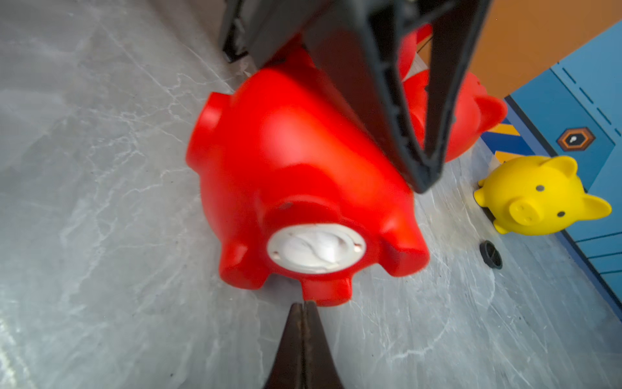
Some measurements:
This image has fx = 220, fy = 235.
How much is the width of the red piggy bank at (307, 197) in cm? approx. 7.9 cm
What's the depth of the yellow piggy bank at (532, 193) in this frame in cm? approx. 28.2 cm
Give an estimate of the overall length of the red piggy bank at (307, 197). I need it in cm. approx. 11.1 cm
